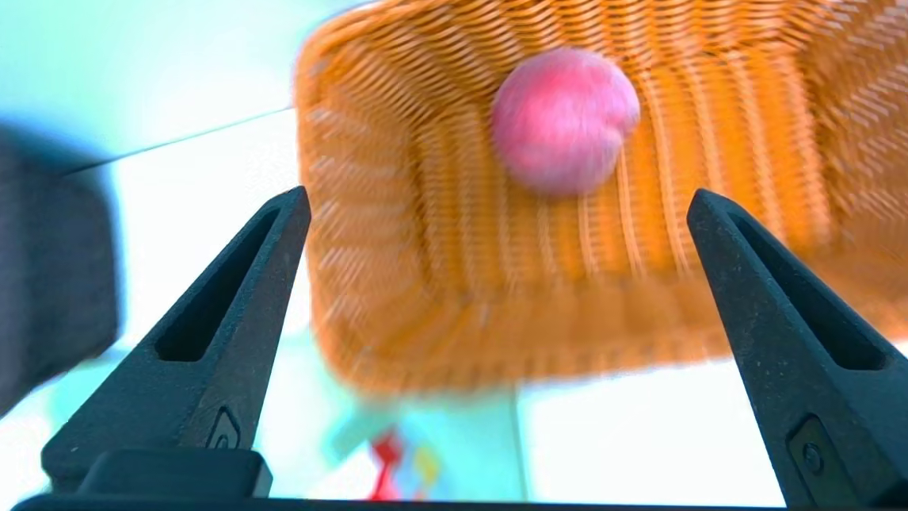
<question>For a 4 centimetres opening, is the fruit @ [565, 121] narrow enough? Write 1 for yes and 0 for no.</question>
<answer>0</answer>
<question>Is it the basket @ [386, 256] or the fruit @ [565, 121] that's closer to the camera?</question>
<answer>the fruit</answer>
